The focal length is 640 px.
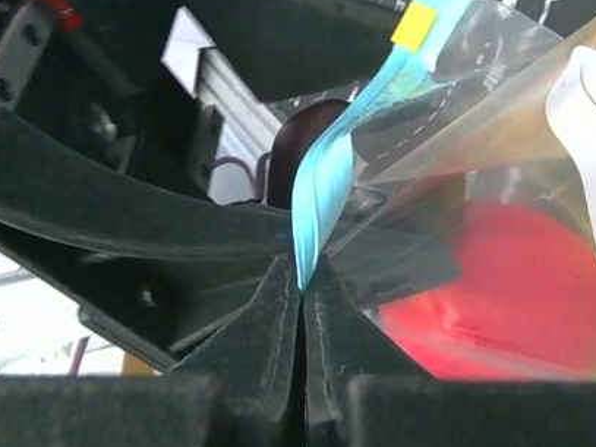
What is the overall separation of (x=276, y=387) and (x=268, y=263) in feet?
0.28

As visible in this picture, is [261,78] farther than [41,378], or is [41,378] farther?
[261,78]

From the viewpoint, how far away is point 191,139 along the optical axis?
0.23m

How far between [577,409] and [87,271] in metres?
0.14

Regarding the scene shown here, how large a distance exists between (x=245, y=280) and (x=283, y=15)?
9.4 centimetres

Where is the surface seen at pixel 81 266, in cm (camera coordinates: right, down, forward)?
(-5.1, 1.0, 15.2)

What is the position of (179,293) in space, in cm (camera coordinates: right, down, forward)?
(-3.2, 1.9, 17.4)

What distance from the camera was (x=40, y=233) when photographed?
5.13 inches

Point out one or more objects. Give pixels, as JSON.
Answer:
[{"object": "zip-top bag", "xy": [488, 63]}]

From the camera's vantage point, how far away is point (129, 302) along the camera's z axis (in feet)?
0.53

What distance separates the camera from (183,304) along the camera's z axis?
0.17m

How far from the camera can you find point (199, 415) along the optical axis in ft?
0.12

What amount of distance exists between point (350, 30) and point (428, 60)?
0.03m

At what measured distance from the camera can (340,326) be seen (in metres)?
0.10

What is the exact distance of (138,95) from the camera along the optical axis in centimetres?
20.1

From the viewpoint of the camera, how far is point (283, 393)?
0.240 feet

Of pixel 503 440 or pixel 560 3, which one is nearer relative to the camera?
pixel 503 440

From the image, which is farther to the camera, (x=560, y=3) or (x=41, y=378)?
(x=560, y=3)
